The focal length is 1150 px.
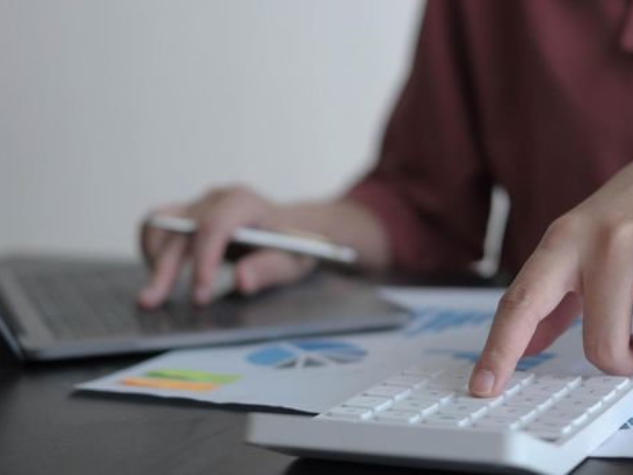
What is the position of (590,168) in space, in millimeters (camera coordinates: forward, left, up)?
(1083, -257, 64)

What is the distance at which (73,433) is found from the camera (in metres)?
0.59

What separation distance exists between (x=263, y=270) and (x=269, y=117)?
1938mm

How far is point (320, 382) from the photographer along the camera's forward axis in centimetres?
67

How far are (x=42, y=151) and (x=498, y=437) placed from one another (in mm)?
2440

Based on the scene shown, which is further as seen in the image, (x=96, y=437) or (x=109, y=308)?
(x=109, y=308)

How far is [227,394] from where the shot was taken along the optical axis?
25.5 inches

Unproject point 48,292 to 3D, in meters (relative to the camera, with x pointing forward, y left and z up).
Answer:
(0.97, 0.23, -0.05)

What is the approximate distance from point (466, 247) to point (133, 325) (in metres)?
0.57

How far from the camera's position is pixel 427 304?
36.4 inches

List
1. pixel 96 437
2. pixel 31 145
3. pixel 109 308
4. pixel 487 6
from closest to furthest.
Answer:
pixel 96 437 < pixel 109 308 < pixel 487 6 < pixel 31 145

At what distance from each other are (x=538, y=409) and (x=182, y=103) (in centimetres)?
239

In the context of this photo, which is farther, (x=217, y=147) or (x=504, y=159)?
(x=217, y=147)

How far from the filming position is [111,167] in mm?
2818

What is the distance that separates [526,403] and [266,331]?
1.00ft

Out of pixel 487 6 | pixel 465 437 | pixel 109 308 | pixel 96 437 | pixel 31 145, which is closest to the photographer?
pixel 465 437

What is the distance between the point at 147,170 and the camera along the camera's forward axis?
285 cm

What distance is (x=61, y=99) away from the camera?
8.99 feet

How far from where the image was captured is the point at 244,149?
2.91 m

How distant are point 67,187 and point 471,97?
5.64ft

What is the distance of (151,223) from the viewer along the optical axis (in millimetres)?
1022

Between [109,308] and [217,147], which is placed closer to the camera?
[109,308]

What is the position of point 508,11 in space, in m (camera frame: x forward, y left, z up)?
(1.17, -0.20, 0.23)
